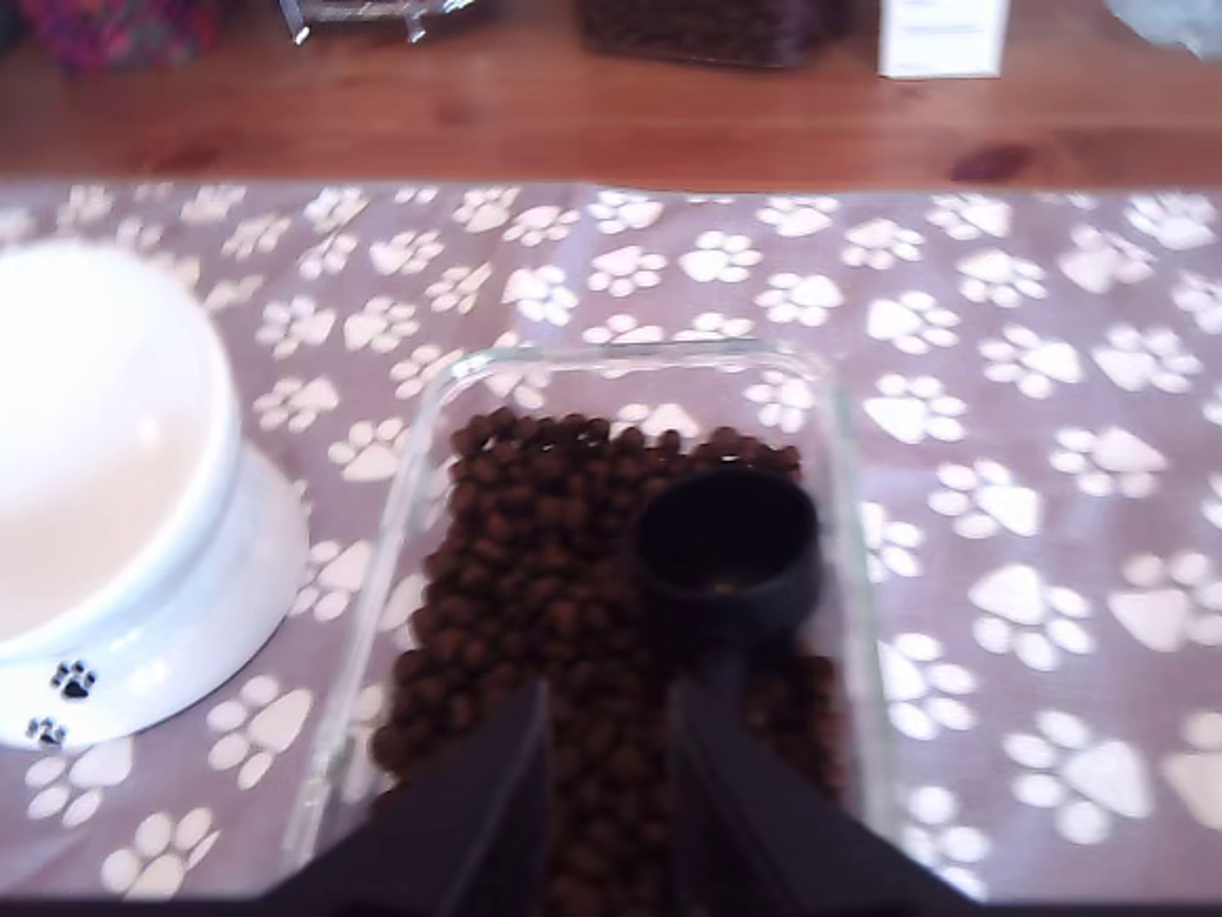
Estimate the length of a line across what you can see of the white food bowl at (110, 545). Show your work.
Physical size: about 14.3 cm
Edge pixels: (107, 249), (107, 739)
Apparent size = 739 - 249 = 490 px
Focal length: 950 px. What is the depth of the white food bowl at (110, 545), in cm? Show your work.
Distance = focal length * physical size / apparent size = 950 * 14.3 / 490 = 27.7 cm
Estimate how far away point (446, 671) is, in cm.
22.4
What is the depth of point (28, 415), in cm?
29.7
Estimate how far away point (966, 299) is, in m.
0.356
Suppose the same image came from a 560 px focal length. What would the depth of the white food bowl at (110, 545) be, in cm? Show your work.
Distance = focal length * physical size / apparent size = 560 * 14.3 / 490 = 16.3 cm
